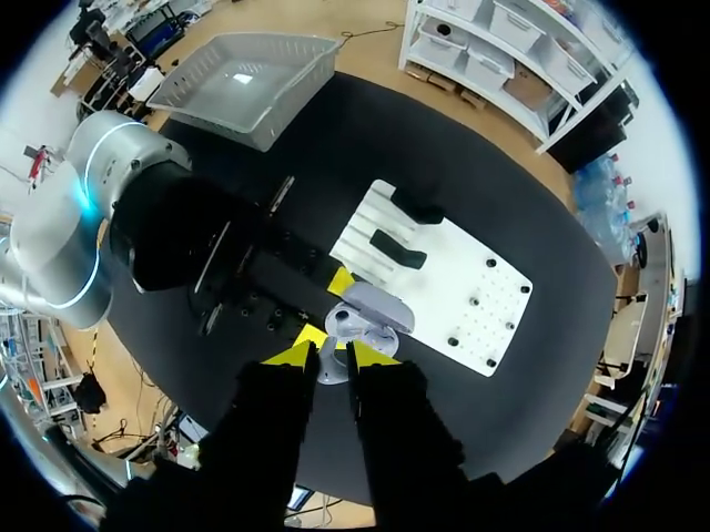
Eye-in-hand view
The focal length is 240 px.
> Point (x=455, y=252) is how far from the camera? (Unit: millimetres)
285 millimetres
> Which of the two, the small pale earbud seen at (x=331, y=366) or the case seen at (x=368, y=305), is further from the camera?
the case
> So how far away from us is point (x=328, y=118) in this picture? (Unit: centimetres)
32.4 centimetres
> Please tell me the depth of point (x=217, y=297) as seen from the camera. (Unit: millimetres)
141 millimetres
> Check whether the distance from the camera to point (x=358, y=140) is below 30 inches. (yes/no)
yes
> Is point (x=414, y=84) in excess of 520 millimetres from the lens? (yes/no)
yes
